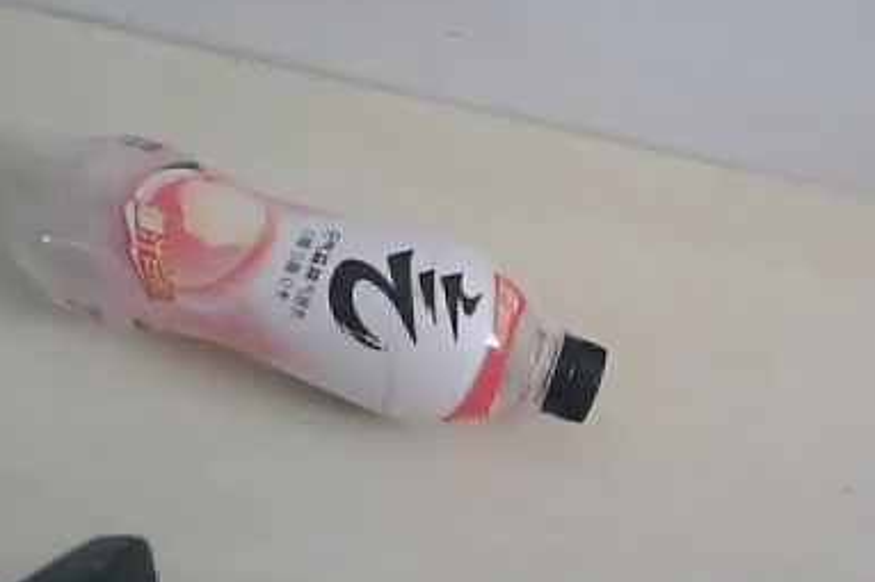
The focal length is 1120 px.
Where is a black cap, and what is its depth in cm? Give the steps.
Position in the image: (579, 373)
Edge pixels: (562, 418), (588, 340)
Apparent span = sqrt((588 - 562)^2 + (418 - 340)^2) = 82 px
Physical span: about 3.0 cm
Depth = focal length * physical span / apparent span = 1120 * 3.0 / 82 = 41.0 cm
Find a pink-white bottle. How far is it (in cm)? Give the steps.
Position in the image: (135, 236)
Edge pixels: (21, 194), (594, 390)
Apparent span = sqrt((594 - 21)^2 + (390 - 194)^2) = 606 px
Physical span: about 21.0 cm
Depth = focal length * physical span / apparent span = 1120 * 21.0 / 606 = 38.8 cm
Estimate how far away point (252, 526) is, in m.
0.41
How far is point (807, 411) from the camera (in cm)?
46.7
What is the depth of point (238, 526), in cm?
40.4
